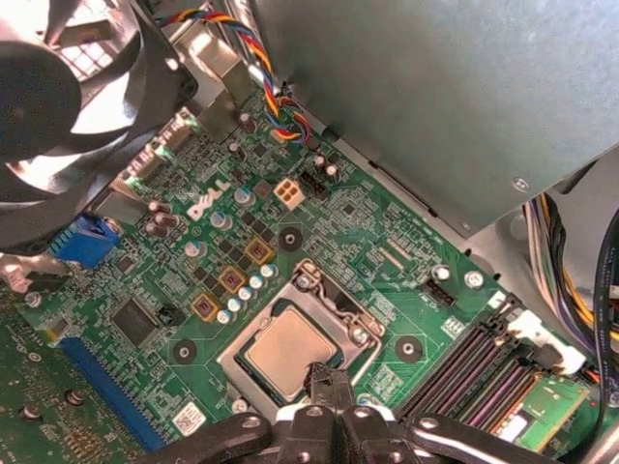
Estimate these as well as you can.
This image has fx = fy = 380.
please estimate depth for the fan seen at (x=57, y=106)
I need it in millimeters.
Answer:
around 115 mm
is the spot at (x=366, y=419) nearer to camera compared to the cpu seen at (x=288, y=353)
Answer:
yes
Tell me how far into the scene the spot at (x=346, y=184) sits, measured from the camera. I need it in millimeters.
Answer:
around 195 mm
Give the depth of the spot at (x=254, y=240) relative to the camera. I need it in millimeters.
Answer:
around 187 mm
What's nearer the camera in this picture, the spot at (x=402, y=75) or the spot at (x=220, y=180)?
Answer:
the spot at (x=402, y=75)
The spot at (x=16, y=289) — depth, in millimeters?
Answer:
around 178 mm
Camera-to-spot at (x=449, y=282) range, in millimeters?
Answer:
around 179 mm
